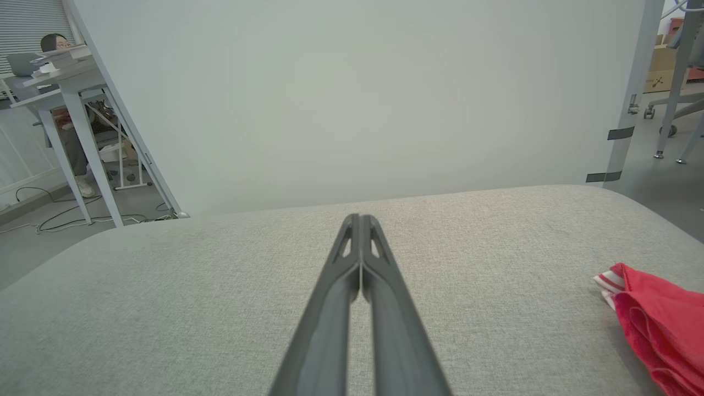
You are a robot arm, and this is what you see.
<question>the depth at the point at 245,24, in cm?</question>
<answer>Roughly 57.4 cm.</answer>
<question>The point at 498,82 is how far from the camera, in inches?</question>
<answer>That's 20.7 in.</answer>
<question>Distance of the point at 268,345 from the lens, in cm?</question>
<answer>Maybe 24.9 cm.</answer>
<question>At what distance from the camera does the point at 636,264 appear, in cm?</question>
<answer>Looks like 26.4 cm.</answer>
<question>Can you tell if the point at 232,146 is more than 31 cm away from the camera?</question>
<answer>yep</answer>
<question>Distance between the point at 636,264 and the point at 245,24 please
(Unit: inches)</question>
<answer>Looks like 29.6 in.</answer>
